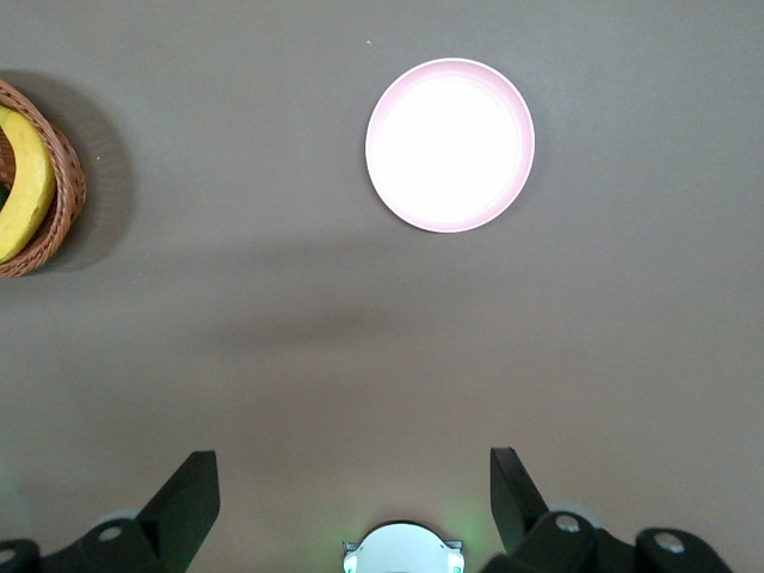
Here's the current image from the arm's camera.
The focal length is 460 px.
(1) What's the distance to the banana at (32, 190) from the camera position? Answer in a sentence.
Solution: The banana at (32, 190) is at a depth of 0.546 m.
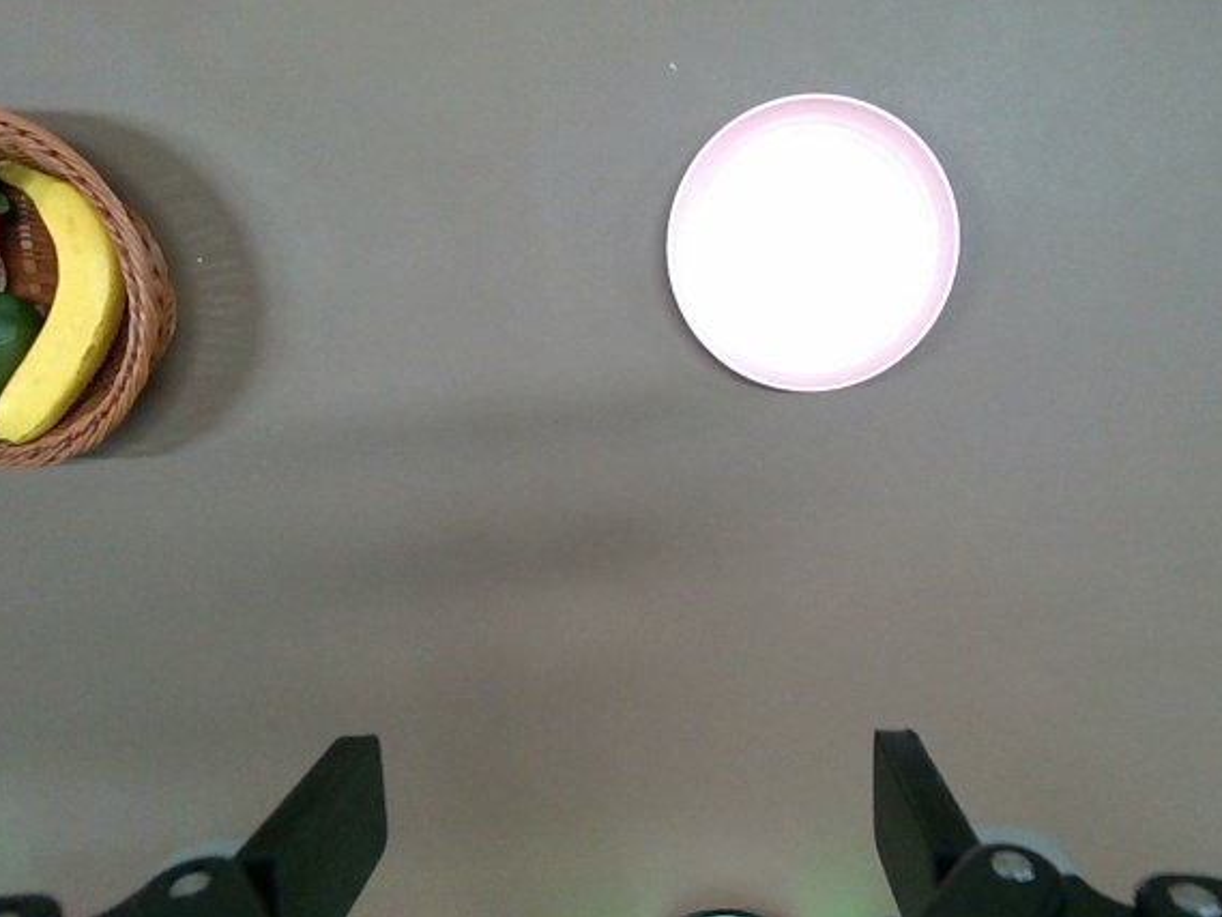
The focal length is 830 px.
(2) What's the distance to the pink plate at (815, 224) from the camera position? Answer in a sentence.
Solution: The pink plate at (815, 224) is at a depth of 0.572 m.
